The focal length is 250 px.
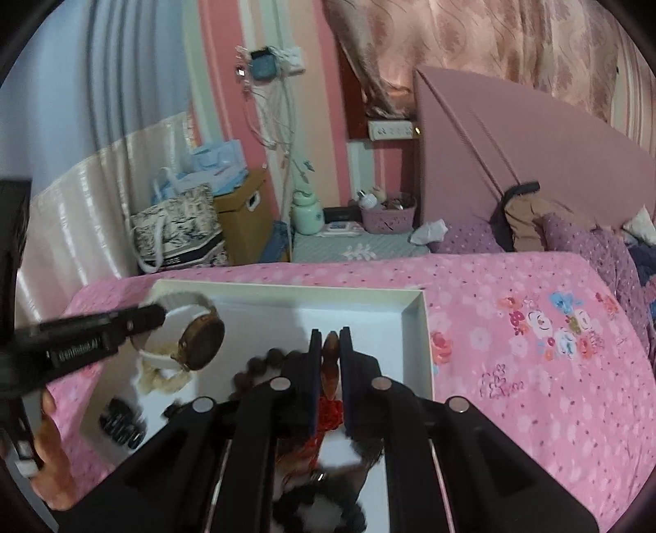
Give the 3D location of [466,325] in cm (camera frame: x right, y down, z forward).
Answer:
(13.4, 5.5, 21.6)

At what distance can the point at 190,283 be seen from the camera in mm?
274

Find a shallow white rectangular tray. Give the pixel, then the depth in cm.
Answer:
[418,328], 21.4 cm

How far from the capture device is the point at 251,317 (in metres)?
0.261

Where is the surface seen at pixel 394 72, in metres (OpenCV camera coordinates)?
(0.216, -0.644, 0.623)

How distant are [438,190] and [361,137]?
30.6 cm

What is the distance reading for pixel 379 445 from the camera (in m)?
0.141

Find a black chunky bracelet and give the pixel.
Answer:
(121, 422)

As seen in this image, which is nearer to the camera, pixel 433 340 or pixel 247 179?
pixel 433 340

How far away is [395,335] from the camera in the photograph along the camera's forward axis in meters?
0.228

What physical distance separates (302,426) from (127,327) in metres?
0.132

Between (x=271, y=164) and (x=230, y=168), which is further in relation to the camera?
(x=271, y=164)

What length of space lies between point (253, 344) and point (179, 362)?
0.112 metres

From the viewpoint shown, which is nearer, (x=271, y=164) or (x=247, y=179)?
(x=247, y=179)

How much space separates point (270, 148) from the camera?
802 millimetres

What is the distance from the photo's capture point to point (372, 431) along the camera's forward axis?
0.064 meters

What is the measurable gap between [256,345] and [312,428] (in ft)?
0.616

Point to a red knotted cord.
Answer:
[331, 414]

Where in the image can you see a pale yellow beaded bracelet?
(160, 379)

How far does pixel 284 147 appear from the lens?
794 mm

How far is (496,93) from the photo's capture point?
530 mm
